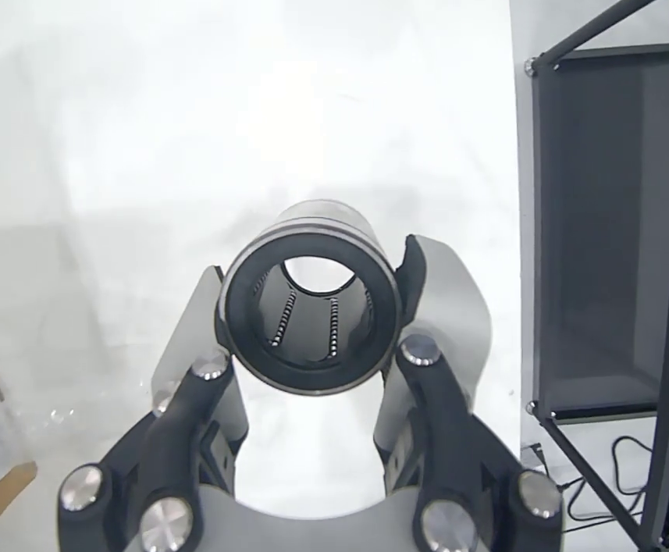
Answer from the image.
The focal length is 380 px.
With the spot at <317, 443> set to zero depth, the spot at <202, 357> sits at -181 mm.
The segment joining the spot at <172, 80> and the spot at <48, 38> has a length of 83 mm.
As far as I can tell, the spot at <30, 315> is 252 mm from the camera.
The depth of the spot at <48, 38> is 210 mm.
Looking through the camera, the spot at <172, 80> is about 216 mm away.
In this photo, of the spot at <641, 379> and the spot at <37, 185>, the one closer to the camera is the spot at <37, 185>.
